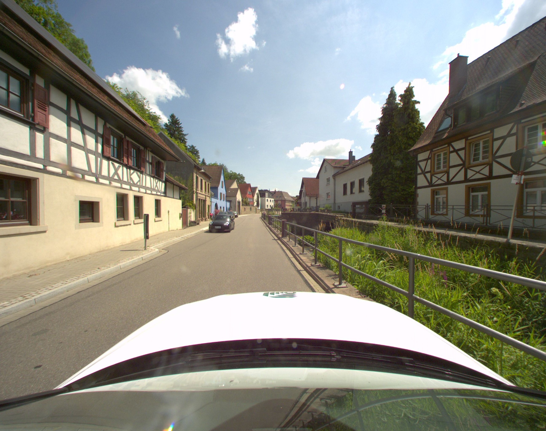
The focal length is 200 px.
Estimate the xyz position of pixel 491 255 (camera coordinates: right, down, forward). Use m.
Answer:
(5.67, 1.07, 5.40)

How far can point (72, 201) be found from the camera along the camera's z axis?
6.26 m

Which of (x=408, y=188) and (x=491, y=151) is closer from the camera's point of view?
(x=491, y=151)

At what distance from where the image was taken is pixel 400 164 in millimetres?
18098

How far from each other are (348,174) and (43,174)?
30065 millimetres

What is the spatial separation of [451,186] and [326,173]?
26.3 metres

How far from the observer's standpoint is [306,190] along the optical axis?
50.6m

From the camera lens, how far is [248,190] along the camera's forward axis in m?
77.5

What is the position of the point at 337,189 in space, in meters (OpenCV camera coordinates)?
(10.21, -4.10, 34.11)

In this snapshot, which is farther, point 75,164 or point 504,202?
point 504,202

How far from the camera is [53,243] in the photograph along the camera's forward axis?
222 inches

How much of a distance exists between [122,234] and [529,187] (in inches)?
753

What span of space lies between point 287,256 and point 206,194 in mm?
26580

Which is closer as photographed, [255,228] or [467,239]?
[467,239]

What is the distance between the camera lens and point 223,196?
48567mm

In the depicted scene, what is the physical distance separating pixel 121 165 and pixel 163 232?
19.4 ft

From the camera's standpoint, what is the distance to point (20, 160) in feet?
16.3

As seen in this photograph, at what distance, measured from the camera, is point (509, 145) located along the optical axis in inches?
413

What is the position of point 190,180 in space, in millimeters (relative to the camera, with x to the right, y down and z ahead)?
(-10244, -3899, 24138)

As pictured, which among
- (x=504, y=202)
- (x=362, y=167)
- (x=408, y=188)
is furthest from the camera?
(x=362, y=167)

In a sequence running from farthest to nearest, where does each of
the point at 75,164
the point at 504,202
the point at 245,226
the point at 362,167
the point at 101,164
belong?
the point at 362,167, the point at 245,226, the point at 504,202, the point at 101,164, the point at 75,164

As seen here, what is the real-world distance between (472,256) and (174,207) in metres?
17.8

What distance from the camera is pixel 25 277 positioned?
4.74 metres
